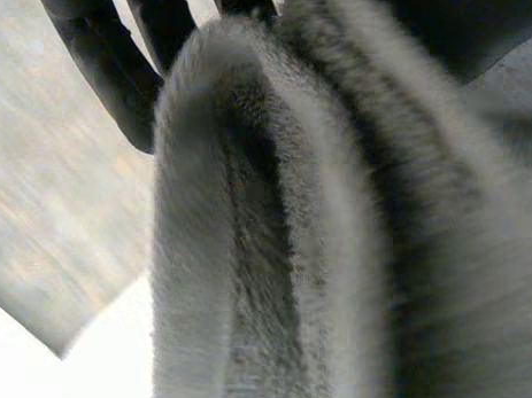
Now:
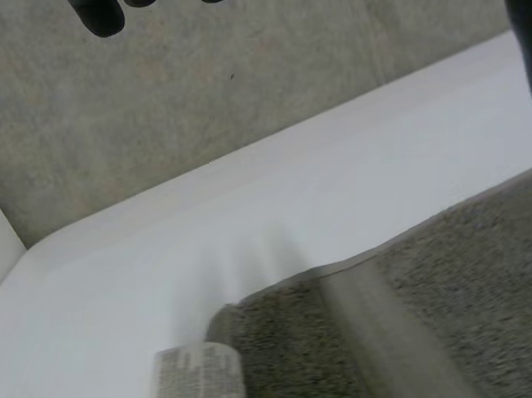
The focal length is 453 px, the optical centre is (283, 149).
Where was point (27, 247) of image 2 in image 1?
[61, 356]
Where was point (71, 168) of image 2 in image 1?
[80, 271]
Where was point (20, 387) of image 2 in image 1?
out of view
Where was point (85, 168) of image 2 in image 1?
[93, 267]
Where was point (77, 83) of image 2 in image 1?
[62, 193]
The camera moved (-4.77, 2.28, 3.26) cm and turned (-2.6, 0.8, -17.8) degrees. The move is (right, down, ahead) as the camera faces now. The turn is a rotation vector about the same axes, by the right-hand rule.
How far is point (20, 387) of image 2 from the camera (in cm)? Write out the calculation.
Same point in image 1: out of view, so can't triangulate
Depth by eye ≈ 31.7 cm
